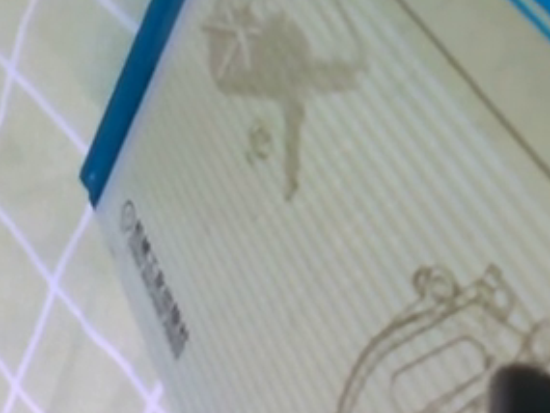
Query: How far does the camera sit from the spot at 18,39 in millimetres? Reply in plain English.
Result: It's 332 millimeters away.
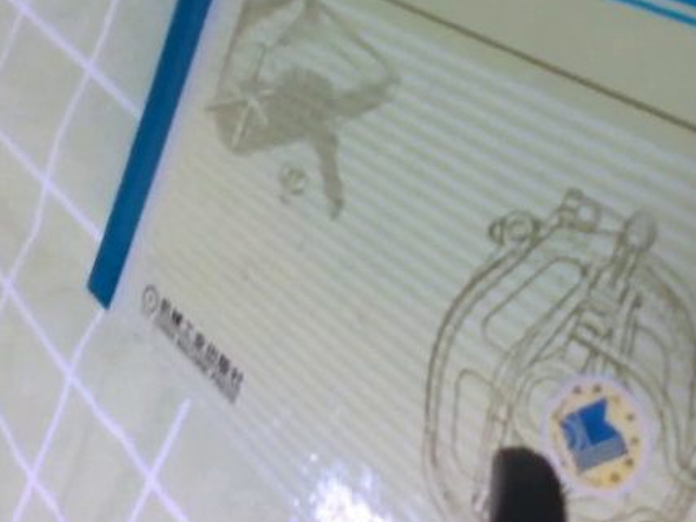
Query: How far does the camera sit from the spot at 667,7 in millimetres? Reply in plain English.
Result: It's 150 millimeters away.
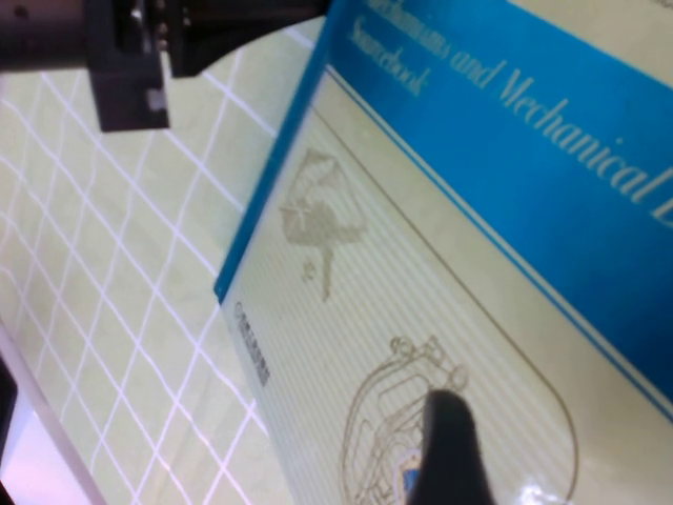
Query: How far does the camera sit from the spot at 47,407 in millimetres? Reply in plain English.
Result: It's 456 millimeters away.
